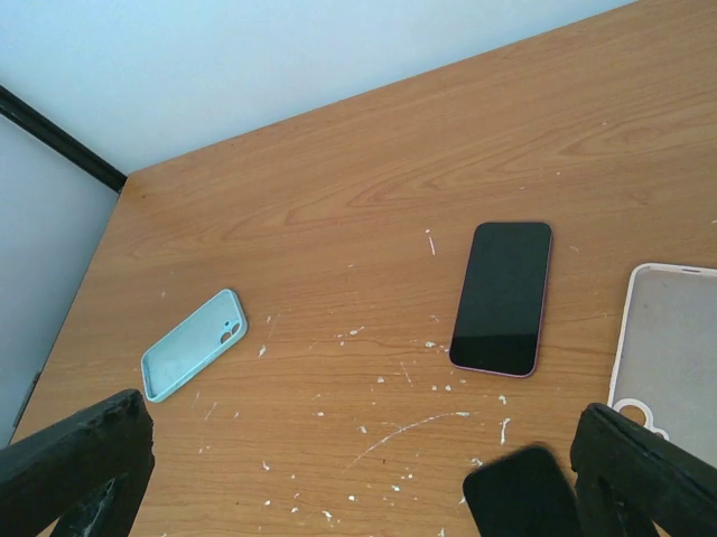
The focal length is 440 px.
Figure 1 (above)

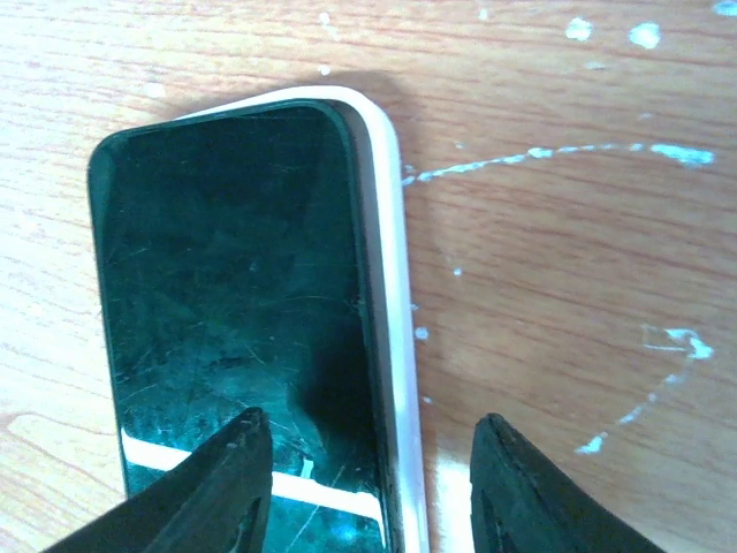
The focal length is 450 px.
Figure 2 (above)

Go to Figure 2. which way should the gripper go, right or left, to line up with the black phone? left
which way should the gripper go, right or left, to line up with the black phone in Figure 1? right
